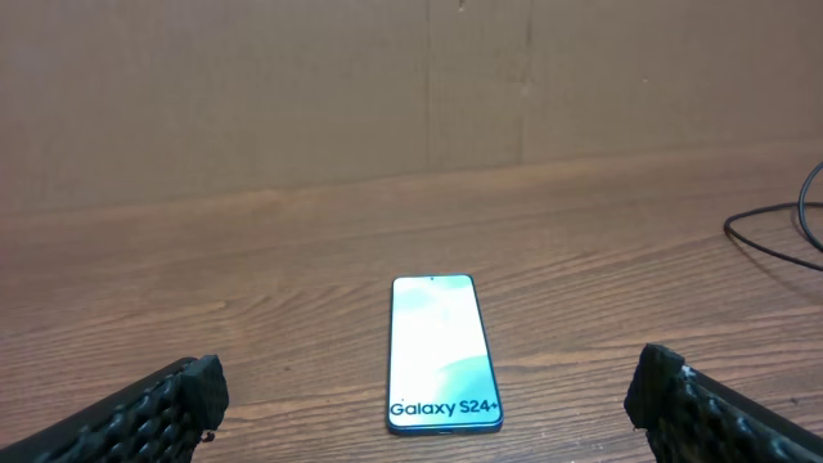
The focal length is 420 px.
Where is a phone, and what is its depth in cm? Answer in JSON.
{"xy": [444, 394], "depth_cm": 28.3}
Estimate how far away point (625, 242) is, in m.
0.45
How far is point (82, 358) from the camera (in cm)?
33.1
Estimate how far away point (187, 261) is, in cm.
44.7
